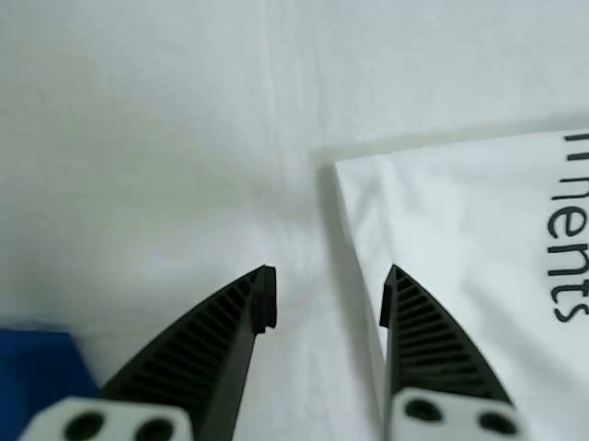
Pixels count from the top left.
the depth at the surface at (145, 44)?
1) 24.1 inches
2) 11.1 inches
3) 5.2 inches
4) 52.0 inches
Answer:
3) 5.2 inches
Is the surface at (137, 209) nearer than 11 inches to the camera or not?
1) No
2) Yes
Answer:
2) Yes
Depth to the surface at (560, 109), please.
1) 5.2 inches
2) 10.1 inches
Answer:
1) 5.2 inches
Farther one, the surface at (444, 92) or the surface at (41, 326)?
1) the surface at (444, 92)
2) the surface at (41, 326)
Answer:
2) the surface at (41, 326)
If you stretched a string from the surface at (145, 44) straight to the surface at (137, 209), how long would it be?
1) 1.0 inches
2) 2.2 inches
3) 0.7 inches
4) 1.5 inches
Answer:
2) 2.2 inches
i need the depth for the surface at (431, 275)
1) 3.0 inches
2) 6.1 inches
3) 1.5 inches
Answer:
2) 6.1 inches
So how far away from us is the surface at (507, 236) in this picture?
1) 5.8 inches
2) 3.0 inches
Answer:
1) 5.8 inches
